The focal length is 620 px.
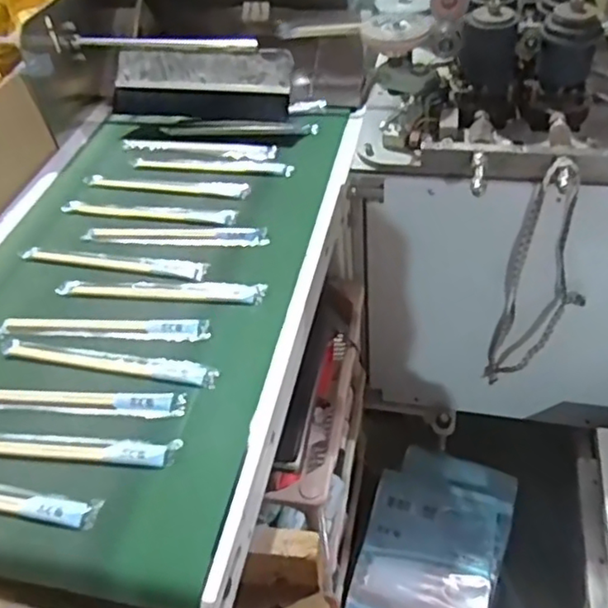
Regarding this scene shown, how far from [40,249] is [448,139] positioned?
1.678 ft

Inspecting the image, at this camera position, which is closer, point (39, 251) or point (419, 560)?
point (39, 251)

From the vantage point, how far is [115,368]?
59.5cm

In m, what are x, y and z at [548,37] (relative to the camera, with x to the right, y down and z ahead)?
(0.299, -0.326, 0.761)

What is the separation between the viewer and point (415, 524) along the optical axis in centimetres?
100.7

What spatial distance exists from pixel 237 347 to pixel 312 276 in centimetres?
12.1

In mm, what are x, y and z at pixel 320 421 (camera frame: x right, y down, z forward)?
(19, 142, 750)

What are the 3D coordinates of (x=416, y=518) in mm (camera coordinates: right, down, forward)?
(184, 351, 1017)

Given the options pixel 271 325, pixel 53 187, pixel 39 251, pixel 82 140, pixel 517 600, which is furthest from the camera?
pixel 517 600

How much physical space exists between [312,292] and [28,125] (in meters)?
0.471

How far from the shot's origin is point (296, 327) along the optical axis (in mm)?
620

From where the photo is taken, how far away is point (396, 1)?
86.7 cm

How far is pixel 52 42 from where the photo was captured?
2.837 ft

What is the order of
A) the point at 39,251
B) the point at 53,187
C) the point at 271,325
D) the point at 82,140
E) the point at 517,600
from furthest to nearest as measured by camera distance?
the point at 517,600, the point at 82,140, the point at 53,187, the point at 39,251, the point at 271,325

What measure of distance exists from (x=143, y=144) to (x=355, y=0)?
0.478m

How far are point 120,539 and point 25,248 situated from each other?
15.36 inches

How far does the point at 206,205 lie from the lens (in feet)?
2.513

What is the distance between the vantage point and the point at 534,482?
110.6 centimetres

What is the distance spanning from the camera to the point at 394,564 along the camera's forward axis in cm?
95.4

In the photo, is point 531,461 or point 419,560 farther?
point 531,461

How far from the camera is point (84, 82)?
944mm

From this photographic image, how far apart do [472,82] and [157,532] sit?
2.163 ft

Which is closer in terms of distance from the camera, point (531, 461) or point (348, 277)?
point (348, 277)
